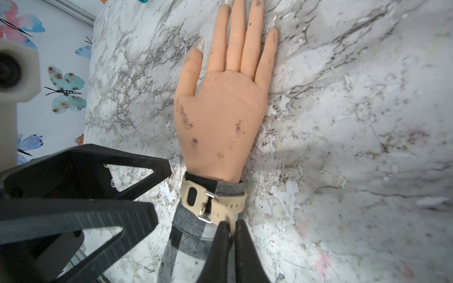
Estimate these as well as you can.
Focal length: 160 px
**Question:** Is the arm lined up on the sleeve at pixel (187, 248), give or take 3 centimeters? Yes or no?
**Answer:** no

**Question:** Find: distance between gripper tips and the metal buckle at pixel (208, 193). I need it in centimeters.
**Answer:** roughly 3.1 centimeters

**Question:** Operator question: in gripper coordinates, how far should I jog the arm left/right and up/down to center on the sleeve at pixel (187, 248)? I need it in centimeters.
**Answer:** left: 3.1 centimeters, then down: 3.5 centimeters

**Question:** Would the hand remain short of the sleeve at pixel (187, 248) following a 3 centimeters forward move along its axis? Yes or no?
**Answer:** no

